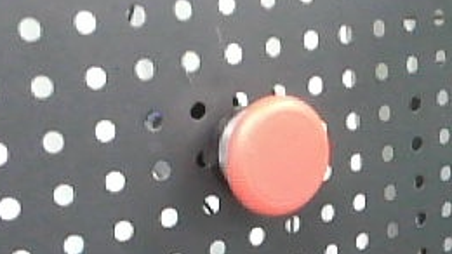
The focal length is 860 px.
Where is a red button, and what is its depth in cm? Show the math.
Position in the image: (275, 150)
Edges: (235, 195), (317, 114)
Size in pixels = sqrt((317 - 235)**2 + (195 - 114)**2) = 115 px
Actual size ~ 3.7 cm
Distance = focal length * actual size / size in pixels = 860 * 3.7 / 115 = 27.7 cm
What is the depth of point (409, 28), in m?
0.33
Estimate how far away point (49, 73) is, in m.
0.25
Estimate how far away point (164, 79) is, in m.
0.27
